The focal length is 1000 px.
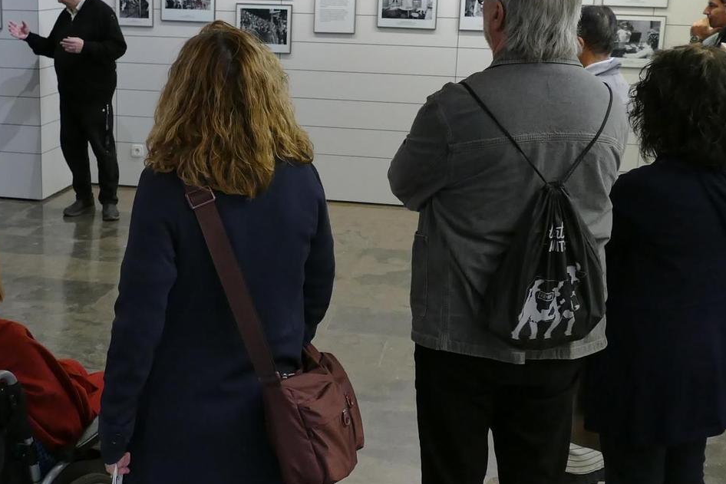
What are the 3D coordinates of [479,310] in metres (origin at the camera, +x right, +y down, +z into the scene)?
(0.25, 0.15, 2.27)

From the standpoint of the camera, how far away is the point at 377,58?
26.0 feet

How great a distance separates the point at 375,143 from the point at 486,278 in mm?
5873

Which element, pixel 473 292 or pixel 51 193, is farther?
pixel 51 193

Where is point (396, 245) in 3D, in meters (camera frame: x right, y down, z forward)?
(0.21, 0.02, 7.00)

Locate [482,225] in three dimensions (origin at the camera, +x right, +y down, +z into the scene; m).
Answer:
(0.25, -0.04, 2.26)

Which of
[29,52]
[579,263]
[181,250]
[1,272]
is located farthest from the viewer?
[29,52]

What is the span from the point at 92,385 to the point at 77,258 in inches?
150

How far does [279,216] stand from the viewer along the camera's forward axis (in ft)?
6.50

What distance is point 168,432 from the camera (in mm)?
1999

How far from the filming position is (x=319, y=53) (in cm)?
797

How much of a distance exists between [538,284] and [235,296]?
26.6 inches

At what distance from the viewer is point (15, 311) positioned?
5106 millimetres

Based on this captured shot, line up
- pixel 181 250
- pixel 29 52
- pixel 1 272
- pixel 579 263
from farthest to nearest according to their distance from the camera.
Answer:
pixel 29 52 → pixel 1 272 → pixel 579 263 → pixel 181 250

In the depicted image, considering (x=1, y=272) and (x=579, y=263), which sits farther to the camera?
(x=1, y=272)

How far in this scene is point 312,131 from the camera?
817 centimetres

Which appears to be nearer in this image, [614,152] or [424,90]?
[614,152]

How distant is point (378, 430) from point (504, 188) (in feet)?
7.08

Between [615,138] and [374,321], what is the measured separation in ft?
10.5

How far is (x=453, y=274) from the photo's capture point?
90.6 inches

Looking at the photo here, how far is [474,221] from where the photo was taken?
226 cm

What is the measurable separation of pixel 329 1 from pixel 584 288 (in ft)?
19.6

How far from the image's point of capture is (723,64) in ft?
8.11
